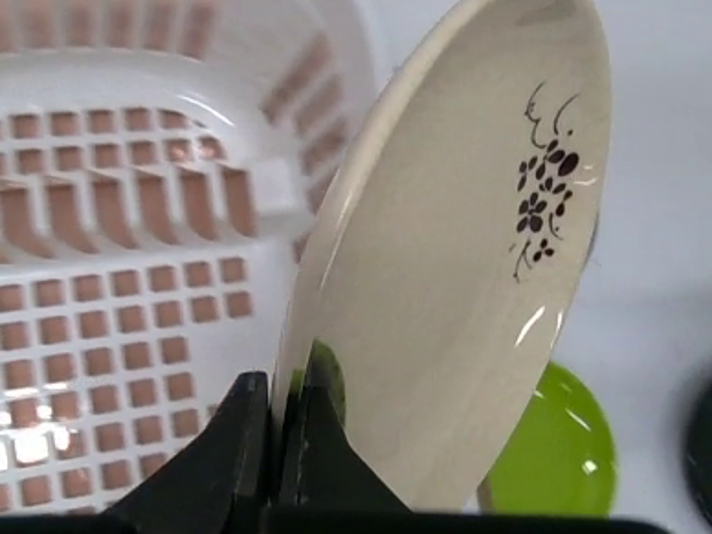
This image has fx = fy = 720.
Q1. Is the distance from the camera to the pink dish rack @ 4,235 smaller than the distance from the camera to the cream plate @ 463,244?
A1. No.

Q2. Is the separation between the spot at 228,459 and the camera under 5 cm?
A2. No.

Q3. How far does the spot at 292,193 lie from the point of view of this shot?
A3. Roughly 41.8 cm.

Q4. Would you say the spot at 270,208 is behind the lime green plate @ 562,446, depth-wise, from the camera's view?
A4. No.

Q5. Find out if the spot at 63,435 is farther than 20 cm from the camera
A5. Yes.

